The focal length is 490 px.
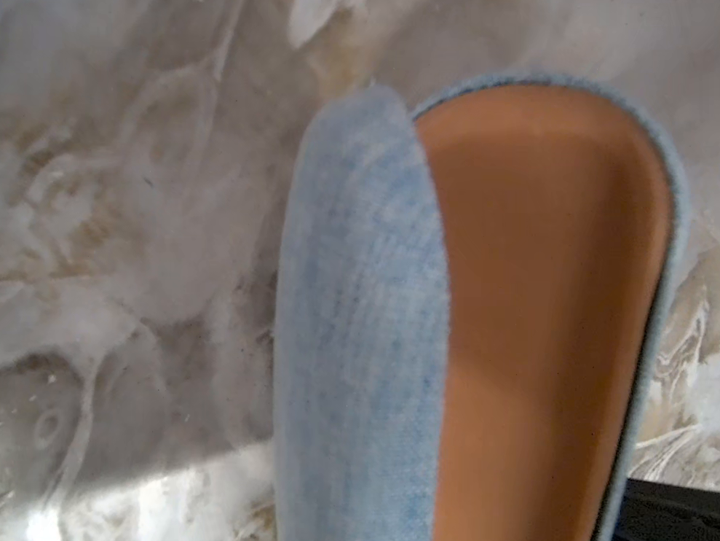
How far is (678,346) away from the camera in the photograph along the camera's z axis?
0.652 feet

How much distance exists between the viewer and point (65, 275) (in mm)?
88

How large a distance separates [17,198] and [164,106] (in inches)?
1.24

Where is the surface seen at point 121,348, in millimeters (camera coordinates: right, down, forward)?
(-51, 15, 96)

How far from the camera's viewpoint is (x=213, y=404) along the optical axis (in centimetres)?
10.9

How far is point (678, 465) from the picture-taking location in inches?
8.74

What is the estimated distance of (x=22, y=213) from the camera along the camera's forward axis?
0.082 metres

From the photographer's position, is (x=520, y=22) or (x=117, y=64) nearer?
(x=117, y=64)

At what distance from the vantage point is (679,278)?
0.616 ft

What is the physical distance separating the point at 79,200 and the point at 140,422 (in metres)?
0.047

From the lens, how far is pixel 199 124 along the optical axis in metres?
0.096

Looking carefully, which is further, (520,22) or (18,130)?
(520,22)

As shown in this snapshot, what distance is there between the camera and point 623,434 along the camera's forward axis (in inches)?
3.82

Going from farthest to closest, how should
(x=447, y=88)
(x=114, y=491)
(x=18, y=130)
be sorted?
(x=447, y=88) → (x=114, y=491) → (x=18, y=130)

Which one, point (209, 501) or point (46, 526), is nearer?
point (46, 526)

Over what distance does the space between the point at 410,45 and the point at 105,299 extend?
0.271ft

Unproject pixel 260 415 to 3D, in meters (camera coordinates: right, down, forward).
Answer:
(-0.025, 0.034, 0.116)

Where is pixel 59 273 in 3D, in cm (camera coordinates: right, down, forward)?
(-5.9, 0.0, 8.7)

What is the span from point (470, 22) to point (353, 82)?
31mm

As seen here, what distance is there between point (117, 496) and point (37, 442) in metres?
0.023

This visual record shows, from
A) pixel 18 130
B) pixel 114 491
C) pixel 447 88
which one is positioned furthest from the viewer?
pixel 447 88

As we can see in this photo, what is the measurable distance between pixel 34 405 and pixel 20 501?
22mm

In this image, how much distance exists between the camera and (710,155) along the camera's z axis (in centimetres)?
17.8
